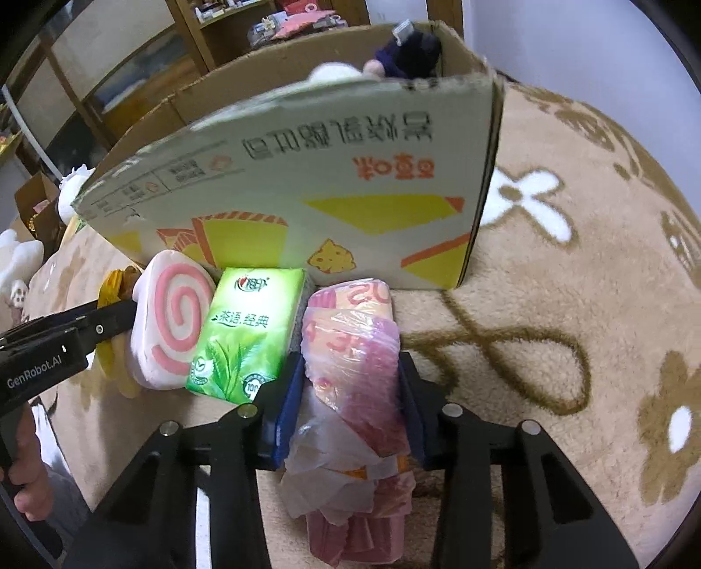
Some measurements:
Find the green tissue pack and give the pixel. [246, 333]
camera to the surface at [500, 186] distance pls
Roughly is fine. Seen from the camera, the surface at [500, 186] lies at a depth of 16 cm.
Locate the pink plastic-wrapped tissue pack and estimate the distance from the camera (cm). [355, 350], 11 cm
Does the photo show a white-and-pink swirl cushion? yes
